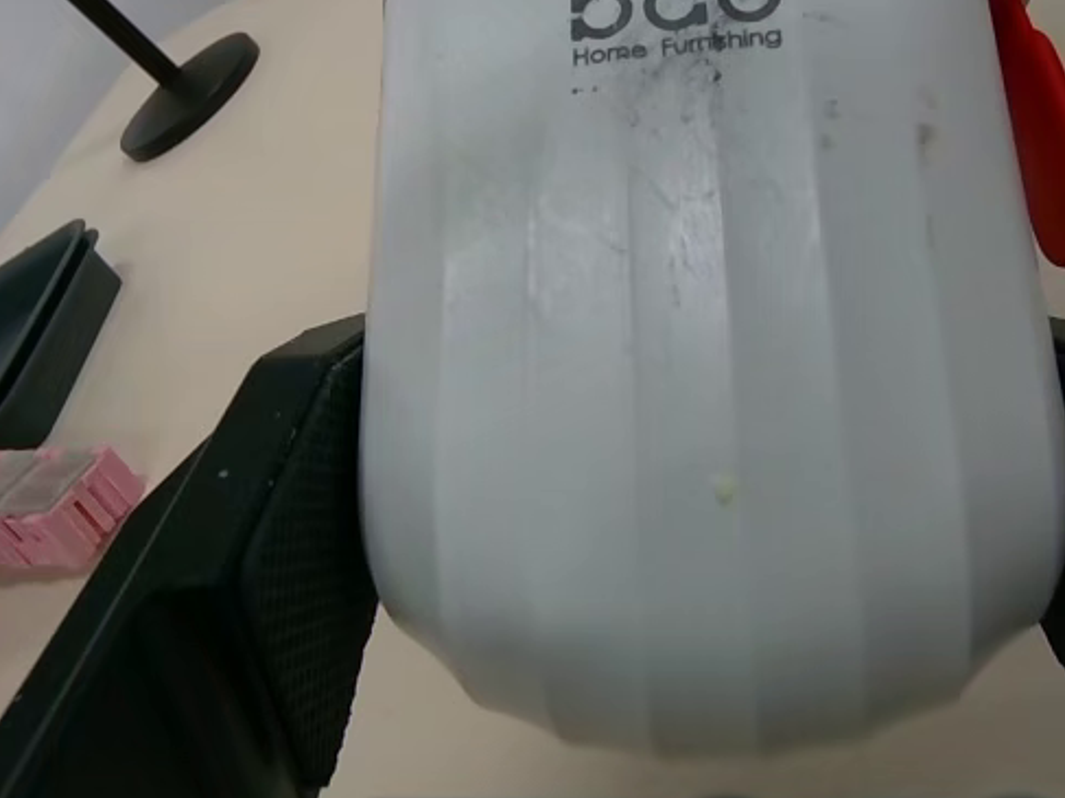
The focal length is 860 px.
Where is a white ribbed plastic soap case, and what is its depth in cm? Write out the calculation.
Location: (707, 307)
Opposite edges: (368, 320), (1036, 277)
Apparent span = sqrt((1036 - 368)^2 + (320 - 277)^2) = 669 px
Actual span ≈ 5.9 cm
Distance from the camera = focal length * actual span / apparent span = 860 * 5.9 / 669 = 7.6 cm
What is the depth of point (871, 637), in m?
0.063
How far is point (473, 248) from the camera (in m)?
0.075
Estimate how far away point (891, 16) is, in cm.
7.7
